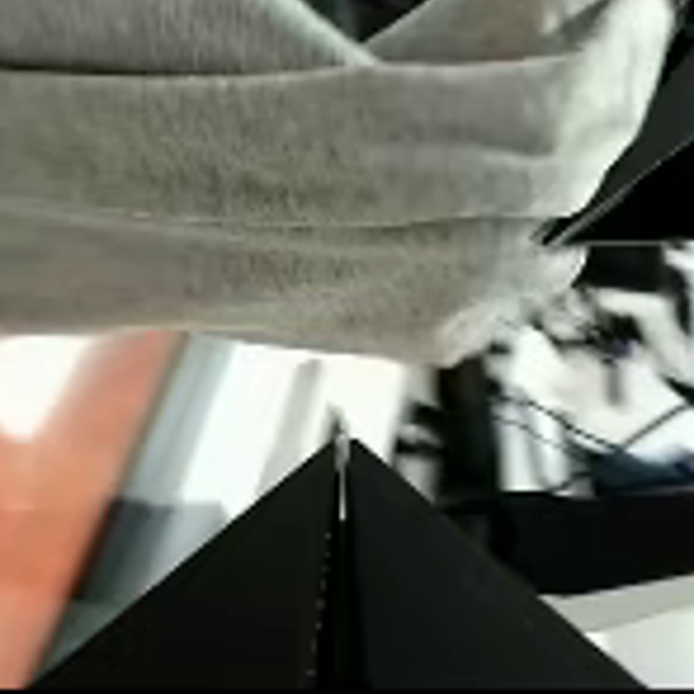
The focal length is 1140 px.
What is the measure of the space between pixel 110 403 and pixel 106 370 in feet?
0.057

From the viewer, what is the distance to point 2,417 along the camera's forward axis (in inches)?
19.71

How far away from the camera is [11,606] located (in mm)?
502

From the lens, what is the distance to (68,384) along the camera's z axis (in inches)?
21.90

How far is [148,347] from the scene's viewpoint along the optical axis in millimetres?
630

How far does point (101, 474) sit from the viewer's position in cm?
57.6

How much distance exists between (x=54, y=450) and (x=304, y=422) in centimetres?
31.4

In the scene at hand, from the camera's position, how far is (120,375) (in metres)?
0.602

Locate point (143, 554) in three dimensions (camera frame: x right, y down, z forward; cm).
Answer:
(-10.9, 11.1, 61.0)

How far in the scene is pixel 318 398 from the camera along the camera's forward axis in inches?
34.10

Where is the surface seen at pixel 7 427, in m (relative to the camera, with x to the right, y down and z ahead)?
(-0.151, 0.036, 0.504)

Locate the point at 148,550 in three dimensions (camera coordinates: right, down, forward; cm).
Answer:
(-10.7, 11.0, 61.6)

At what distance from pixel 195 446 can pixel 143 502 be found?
0.070 m

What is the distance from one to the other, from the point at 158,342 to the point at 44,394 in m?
0.114

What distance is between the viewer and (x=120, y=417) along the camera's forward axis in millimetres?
599

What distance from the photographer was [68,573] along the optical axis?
0.545 meters

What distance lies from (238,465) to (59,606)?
20.5 centimetres
